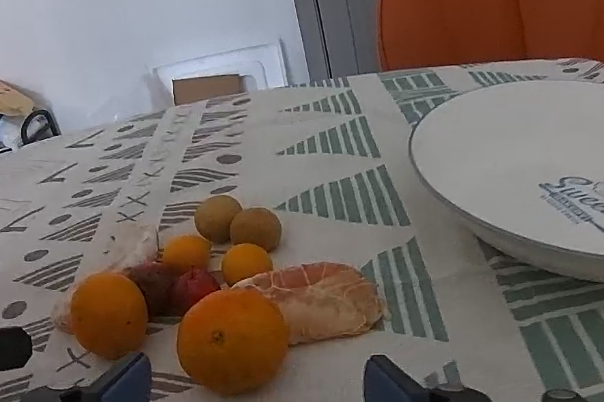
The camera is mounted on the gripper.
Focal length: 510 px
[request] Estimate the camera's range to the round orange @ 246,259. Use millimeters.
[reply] Approximately 240 mm
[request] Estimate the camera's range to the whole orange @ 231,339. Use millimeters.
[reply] Approximately 181 mm
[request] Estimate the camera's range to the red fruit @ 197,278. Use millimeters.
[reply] Approximately 237 mm
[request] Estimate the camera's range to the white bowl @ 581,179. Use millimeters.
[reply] Approximately 253 mm
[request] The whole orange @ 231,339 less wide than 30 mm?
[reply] Nope
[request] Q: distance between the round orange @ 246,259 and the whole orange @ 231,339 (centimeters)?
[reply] Approximately 6.4 cm
